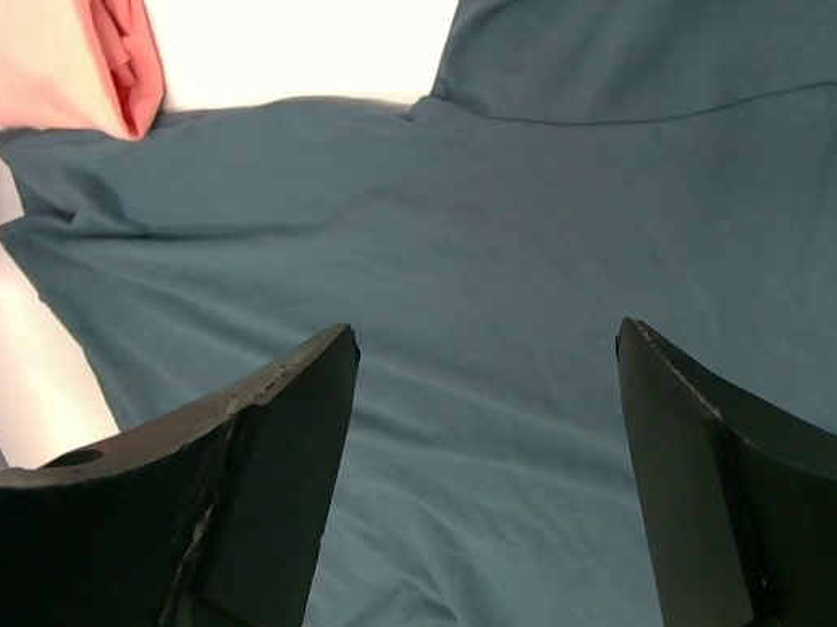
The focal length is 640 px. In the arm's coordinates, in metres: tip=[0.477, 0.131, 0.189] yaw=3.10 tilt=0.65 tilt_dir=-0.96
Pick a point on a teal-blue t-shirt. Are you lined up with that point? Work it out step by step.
Teal-blue t-shirt: pixel (635, 181)
Where the gripper would land if lowered straight down: (646, 175)
Error right in the image ~ -0.005 m
Error up in the image ~ -0.003 m
Image right, in the arm's axes = (cos(yaw), sin(yaw)) = (cos(3.10), sin(3.10)) = (-0.999, 0.042)
Image up, in the arm's axes = (-sin(yaw), cos(yaw)) = (-0.042, -0.999)
Move = error right * image right + error up * image up = -0.005 * (-0.999, 0.042) + (-0.003) * (-0.042, -0.999) = (0.005, 0.003) m
Goal = tip + move = (0.477, 0.131) + (0.005, 0.003) = (0.482, 0.134) m
Distance to move = sqrt(0.005**2 + 0.003**2) = 0.006 m
Lined up (within 0.02 m)? 0.006 < 0.02, so yes
